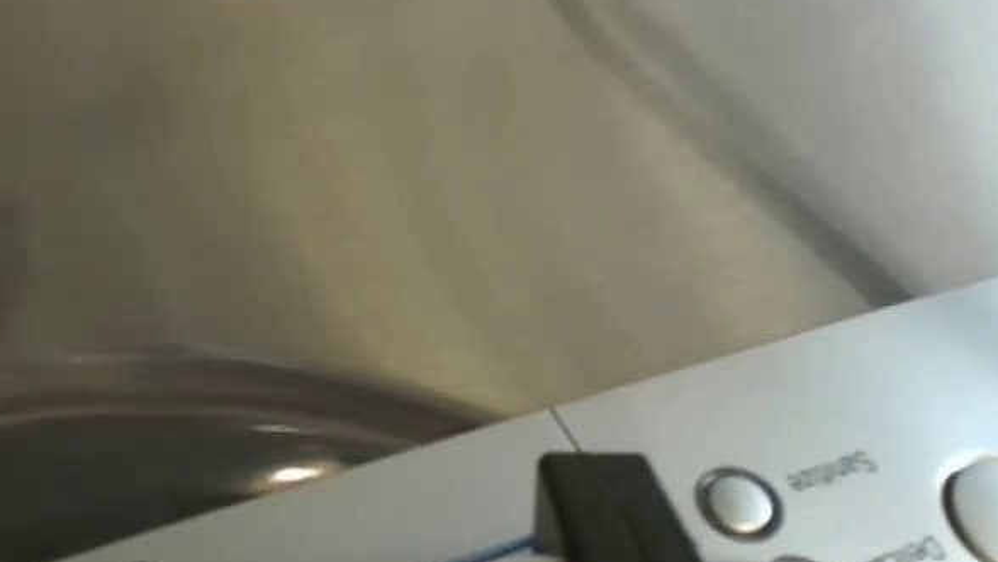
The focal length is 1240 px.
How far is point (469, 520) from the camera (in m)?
0.176
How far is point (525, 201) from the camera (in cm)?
25.0
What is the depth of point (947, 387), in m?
0.203
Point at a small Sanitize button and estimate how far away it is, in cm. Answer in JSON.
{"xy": [737, 503], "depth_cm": 18.2}
